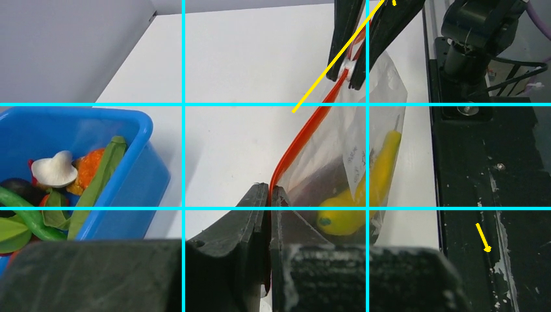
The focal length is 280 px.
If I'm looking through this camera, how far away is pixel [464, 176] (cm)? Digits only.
39.0
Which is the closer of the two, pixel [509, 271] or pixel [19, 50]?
pixel [509, 271]
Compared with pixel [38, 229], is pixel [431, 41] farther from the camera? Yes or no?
Yes.
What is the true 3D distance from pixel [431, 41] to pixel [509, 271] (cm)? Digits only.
41.8
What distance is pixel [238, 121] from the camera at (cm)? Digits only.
52.6
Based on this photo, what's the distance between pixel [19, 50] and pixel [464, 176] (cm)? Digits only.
80.5
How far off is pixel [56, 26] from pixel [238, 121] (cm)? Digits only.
45.5
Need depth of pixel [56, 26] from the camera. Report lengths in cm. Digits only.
59.3
